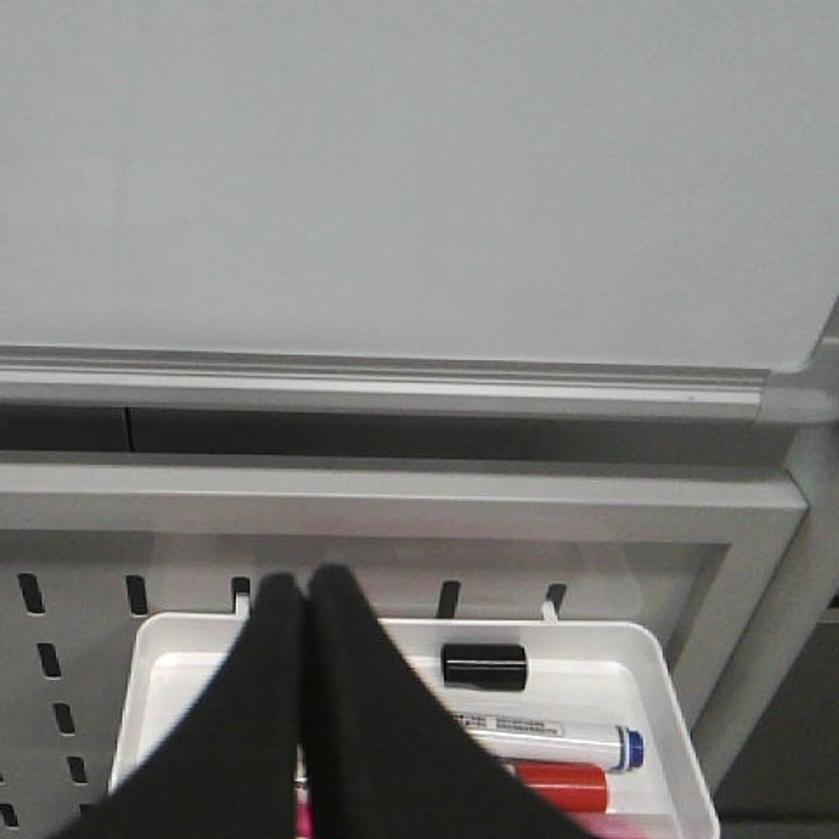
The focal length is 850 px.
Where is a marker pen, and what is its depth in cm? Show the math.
Pixel: (514, 738)
Edges: (545, 761), (549, 720)
Size in pixels = √((549 − 545)² + (761 − 720)²) = 41 px
Actual size ≈ 1.4 cm
Depth = focal length × actual size / size in pixels = 850 × 1.4 / 41 = 29.0 cm
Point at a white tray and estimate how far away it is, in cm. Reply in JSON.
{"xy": [596, 672], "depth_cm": 33.2}
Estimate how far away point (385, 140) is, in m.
0.224
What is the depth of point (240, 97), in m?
0.216
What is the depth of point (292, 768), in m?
0.070
